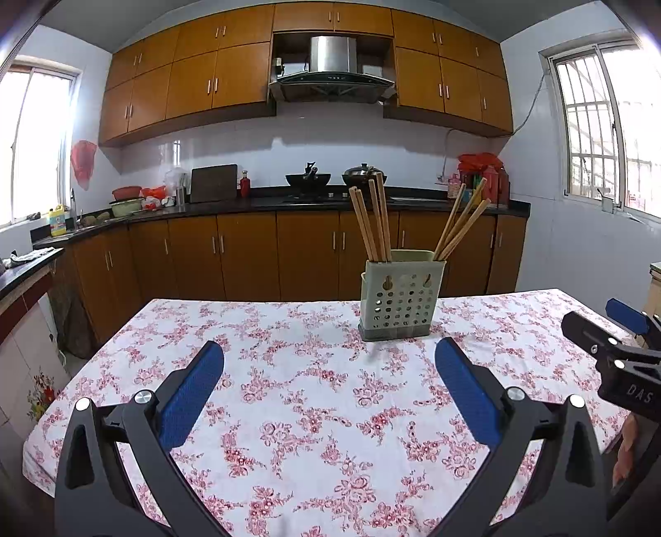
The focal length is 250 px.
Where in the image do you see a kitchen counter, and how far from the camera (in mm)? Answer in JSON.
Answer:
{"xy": [288, 203], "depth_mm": 1542}

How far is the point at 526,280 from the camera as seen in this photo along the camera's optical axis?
5.408 feet

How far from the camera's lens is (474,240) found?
161.6 centimetres

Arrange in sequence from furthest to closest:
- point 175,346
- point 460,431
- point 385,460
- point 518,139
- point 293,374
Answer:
point 518,139
point 175,346
point 293,374
point 460,431
point 385,460

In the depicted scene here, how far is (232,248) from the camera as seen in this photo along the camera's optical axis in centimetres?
152.2

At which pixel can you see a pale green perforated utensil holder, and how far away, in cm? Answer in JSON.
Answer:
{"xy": [398, 303], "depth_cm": 40.3}

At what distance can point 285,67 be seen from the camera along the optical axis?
1.62m

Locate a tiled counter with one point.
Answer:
(24, 269)

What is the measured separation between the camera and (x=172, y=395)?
0.223 ft

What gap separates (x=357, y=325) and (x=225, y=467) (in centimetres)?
34.1

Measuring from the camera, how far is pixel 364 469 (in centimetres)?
19.5

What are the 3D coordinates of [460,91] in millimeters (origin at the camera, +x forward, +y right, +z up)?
(1438, 1026, 1385)

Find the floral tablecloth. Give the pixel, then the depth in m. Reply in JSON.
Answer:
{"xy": [298, 392], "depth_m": 0.306}

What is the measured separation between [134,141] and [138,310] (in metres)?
1.56

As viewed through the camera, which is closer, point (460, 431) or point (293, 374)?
point (460, 431)

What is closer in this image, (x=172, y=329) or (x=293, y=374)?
(x=293, y=374)

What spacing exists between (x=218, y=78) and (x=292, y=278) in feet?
5.09

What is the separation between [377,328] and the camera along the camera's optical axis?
417 mm

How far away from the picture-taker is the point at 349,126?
72.67 inches

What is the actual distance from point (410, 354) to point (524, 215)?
1.96 metres

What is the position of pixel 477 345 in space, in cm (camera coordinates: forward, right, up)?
(38.9, 26.6, -13.8)
